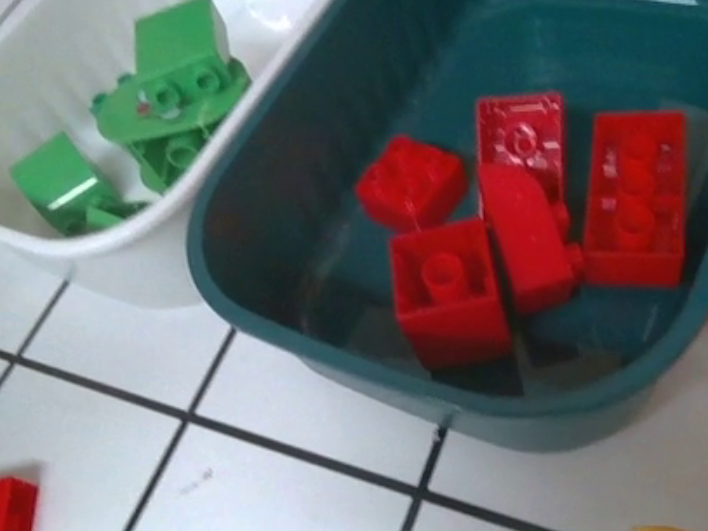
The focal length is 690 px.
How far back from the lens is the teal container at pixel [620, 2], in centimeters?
It's 31.3 cm away.

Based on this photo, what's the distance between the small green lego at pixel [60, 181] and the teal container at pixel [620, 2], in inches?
Estimated: 10.6 in.

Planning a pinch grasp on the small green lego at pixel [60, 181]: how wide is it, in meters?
I'd estimate 0.032 m.

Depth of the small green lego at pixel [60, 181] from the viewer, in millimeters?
314 mm, roughly.

